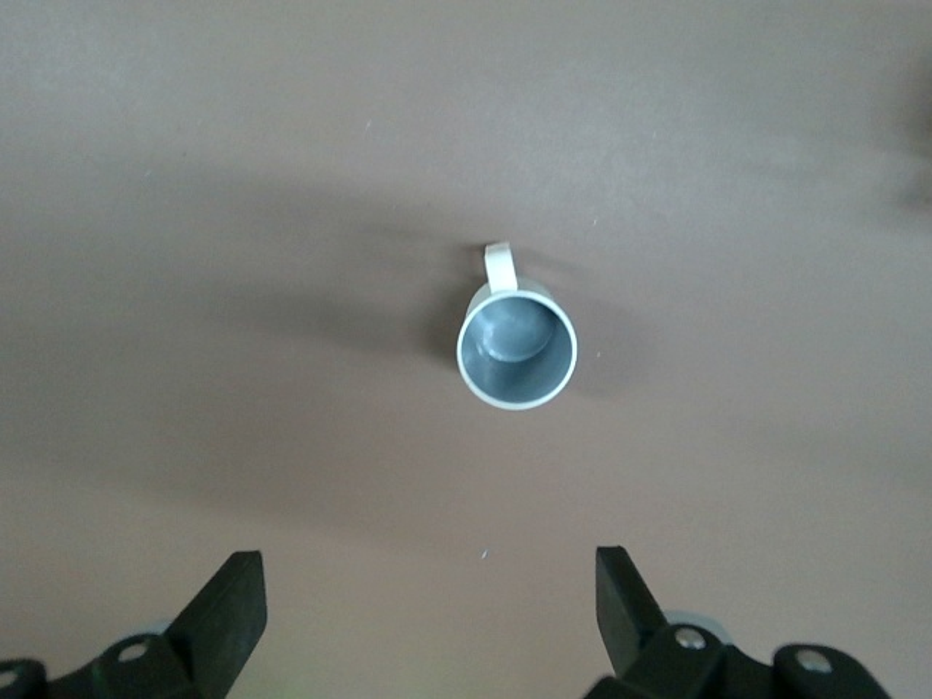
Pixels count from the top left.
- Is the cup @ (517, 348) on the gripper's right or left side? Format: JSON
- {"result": "right"}
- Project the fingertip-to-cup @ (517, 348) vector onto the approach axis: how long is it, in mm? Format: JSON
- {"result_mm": 319}
